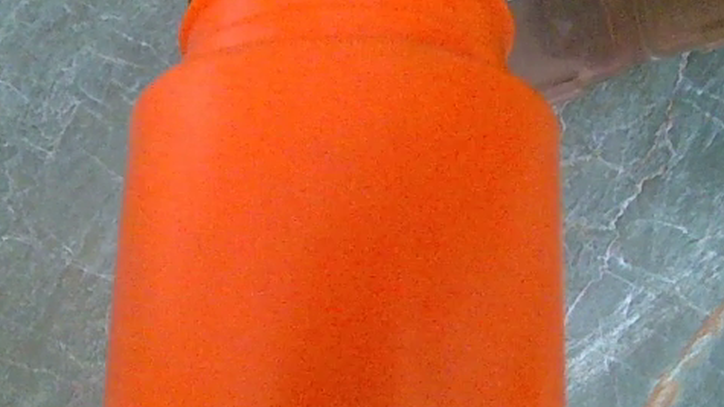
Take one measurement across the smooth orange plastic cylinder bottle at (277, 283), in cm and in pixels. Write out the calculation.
Actual span ≈ 4.9 cm
Endpoints: (116, 283), (560, 283)
Apparent span = 560 - 116 = 444 px
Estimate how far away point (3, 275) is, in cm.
12.9
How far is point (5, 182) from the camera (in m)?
0.124
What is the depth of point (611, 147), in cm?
12.3
